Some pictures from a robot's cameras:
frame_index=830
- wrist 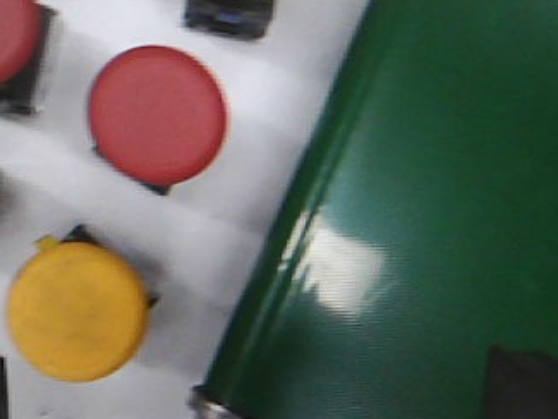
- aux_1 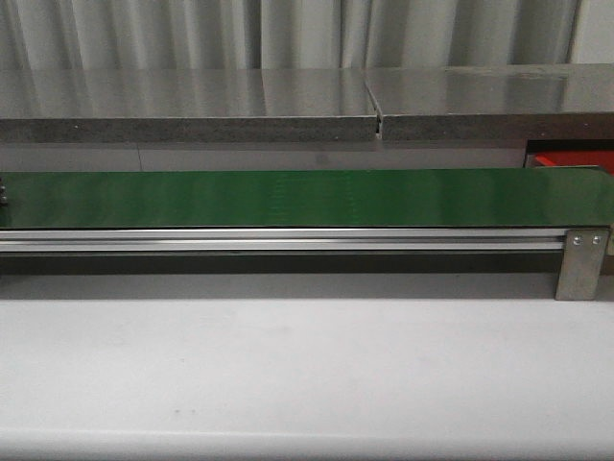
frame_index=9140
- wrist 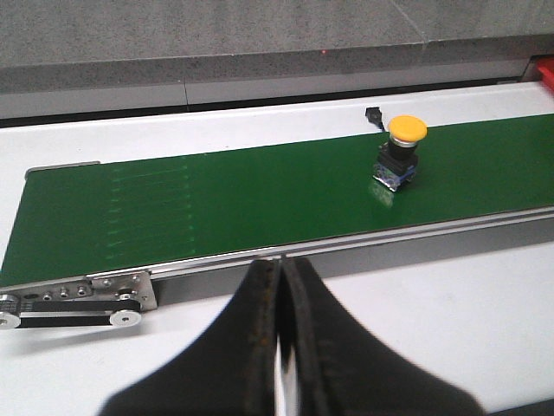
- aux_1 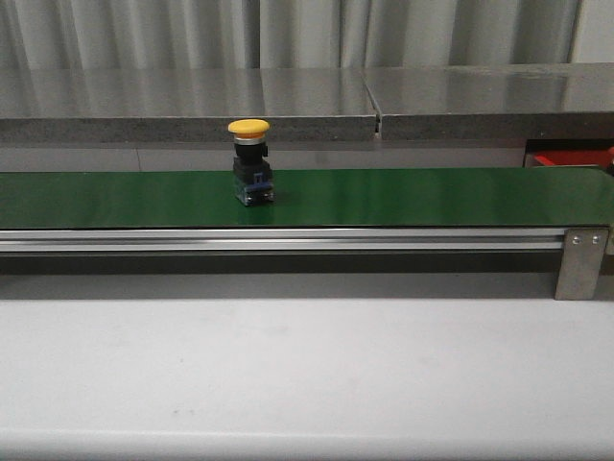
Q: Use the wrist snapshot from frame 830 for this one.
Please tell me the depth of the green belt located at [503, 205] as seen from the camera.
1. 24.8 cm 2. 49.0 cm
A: 1. 24.8 cm
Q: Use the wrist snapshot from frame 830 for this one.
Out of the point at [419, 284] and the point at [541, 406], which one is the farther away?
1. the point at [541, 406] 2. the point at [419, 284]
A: 2. the point at [419, 284]
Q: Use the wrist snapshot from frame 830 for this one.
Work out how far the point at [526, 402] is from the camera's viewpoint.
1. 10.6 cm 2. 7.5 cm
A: 1. 10.6 cm
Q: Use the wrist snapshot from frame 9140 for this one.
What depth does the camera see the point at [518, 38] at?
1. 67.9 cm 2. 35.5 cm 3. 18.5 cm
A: 1. 67.9 cm
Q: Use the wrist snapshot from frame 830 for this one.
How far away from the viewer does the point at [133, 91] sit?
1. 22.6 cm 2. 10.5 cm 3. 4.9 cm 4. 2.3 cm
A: 1. 22.6 cm
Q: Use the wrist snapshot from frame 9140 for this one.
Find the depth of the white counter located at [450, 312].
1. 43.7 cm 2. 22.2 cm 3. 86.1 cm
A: 1. 43.7 cm
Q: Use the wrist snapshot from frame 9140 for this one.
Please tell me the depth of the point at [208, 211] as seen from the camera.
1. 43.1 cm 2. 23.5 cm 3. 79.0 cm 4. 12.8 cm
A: 1. 43.1 cm
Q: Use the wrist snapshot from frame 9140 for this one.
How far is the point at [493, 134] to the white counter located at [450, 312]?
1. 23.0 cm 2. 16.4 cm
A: 1. 23.0 cm
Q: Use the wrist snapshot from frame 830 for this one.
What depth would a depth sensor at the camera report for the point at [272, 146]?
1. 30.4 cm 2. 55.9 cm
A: 1. 30.4 cm
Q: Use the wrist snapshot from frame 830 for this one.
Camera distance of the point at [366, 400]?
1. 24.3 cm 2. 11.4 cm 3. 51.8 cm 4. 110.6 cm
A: 1. 24.3 cm
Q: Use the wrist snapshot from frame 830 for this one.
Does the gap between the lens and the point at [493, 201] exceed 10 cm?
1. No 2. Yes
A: 2. Yes
